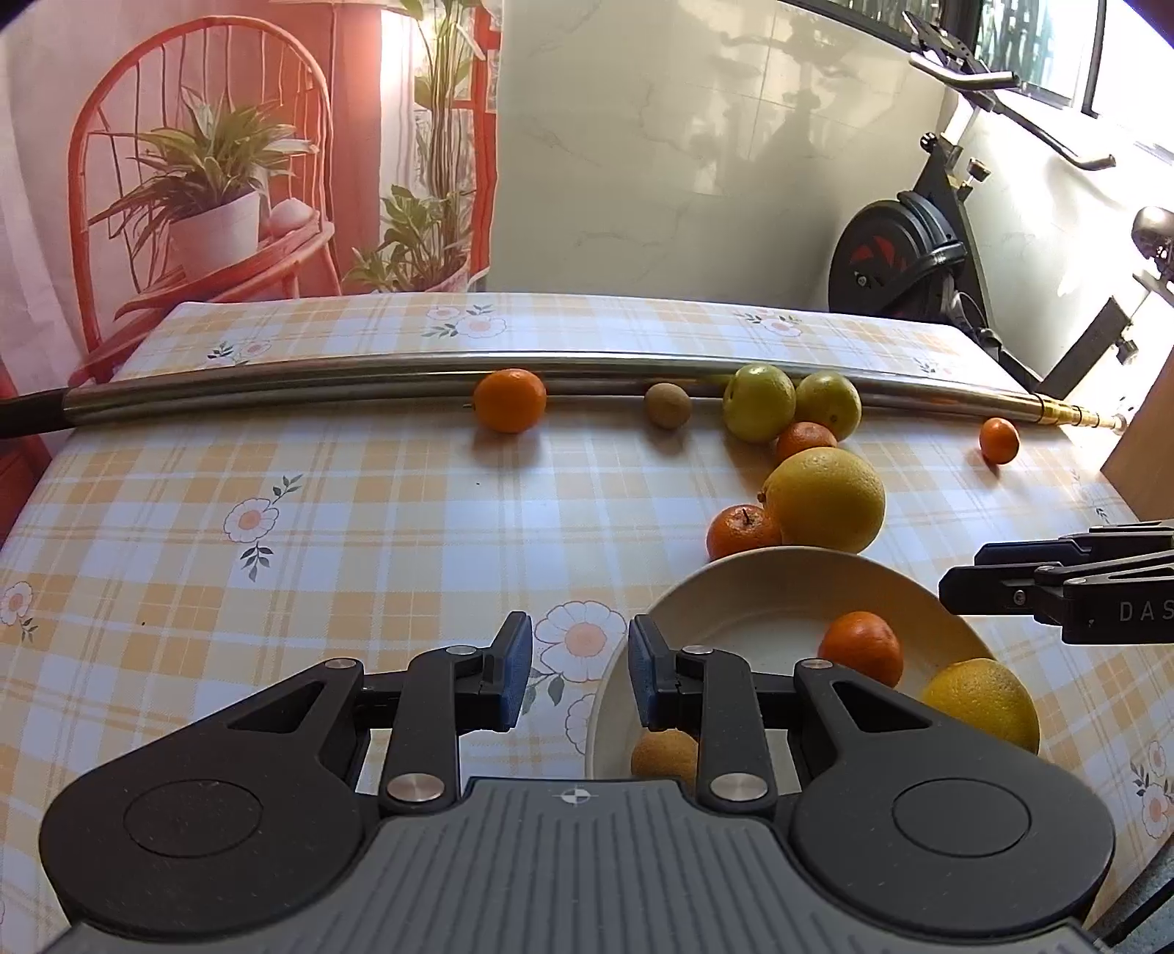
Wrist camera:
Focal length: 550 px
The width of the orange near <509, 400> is 4.1 cm.
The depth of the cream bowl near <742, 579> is 22.4 cm.
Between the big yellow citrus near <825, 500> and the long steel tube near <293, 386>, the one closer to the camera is the big yellow citrus.
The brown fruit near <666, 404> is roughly 3.0 cm across.
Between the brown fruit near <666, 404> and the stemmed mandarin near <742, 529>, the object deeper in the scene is the brown fruit.
